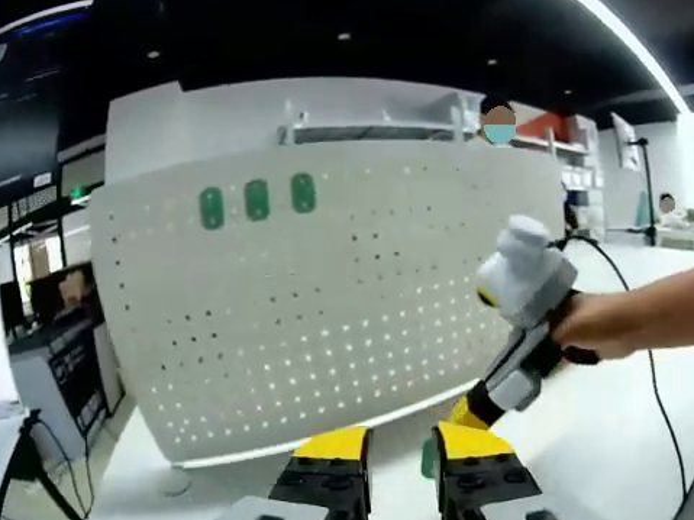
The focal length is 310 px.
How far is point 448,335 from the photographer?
40.5 cm

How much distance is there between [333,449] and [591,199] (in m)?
4.838

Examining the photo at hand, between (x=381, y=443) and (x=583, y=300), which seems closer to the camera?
(x=583, y=300)

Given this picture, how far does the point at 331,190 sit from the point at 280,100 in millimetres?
2823

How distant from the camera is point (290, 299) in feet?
1.123

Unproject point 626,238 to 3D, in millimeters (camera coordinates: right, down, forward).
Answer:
(1775, -186, 1369)

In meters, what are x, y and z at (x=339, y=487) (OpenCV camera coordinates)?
(-0.004, 0.058, 0.064)

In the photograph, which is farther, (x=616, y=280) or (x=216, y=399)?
(x=616, y=280)

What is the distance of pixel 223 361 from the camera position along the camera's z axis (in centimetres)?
32.5

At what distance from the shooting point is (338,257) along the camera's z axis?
13.90 inches

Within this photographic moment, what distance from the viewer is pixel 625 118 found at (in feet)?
10.564

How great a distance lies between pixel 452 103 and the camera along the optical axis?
8.630 feet

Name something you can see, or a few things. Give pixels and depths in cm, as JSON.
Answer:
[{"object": "white table", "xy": [596, 449], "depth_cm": 21.1}, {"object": "upright pegboard", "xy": [291, 304], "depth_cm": 34.3}]

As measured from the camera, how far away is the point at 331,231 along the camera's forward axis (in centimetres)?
34.8

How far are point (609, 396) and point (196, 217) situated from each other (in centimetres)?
58.5

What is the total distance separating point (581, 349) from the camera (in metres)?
0.194

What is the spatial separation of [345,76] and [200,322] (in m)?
3.120
